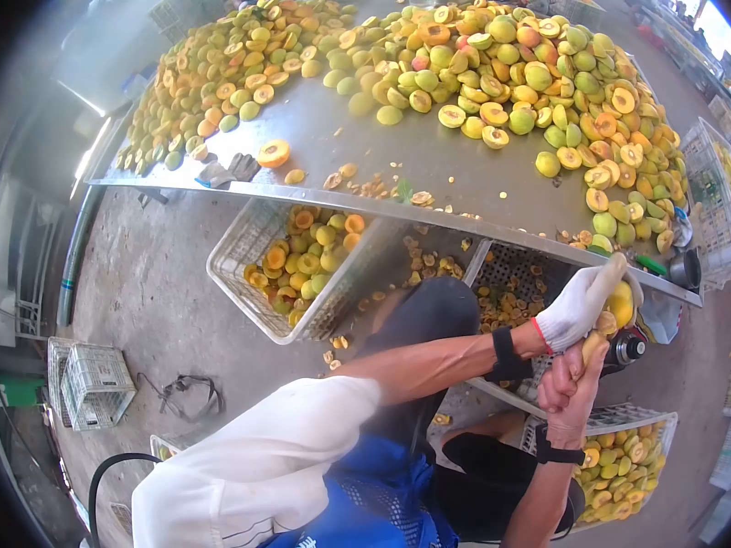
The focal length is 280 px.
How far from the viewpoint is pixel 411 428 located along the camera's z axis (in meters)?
0.407

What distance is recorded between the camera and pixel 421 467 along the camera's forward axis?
0.382 m

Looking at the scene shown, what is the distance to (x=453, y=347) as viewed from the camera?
0.993 ft

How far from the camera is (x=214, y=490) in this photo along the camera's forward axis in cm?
10.4

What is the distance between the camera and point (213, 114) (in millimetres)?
657

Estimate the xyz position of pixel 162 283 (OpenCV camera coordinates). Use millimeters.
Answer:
(-988, 42, 1101)

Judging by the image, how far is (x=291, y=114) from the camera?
0.640 metres

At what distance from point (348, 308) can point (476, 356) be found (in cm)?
60.2

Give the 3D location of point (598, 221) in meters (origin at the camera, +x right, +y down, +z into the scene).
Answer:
(0.472, -0.109, 0.417)

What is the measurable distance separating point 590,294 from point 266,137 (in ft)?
2.443

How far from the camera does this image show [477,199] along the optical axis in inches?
19.12

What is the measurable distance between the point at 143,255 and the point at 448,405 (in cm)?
161.2

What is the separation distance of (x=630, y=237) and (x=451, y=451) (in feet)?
2.453

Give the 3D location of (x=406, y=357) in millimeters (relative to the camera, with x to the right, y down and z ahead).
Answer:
(49, 100, 324)

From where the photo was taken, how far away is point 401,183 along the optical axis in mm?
514

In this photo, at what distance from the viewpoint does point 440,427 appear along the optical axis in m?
0.757
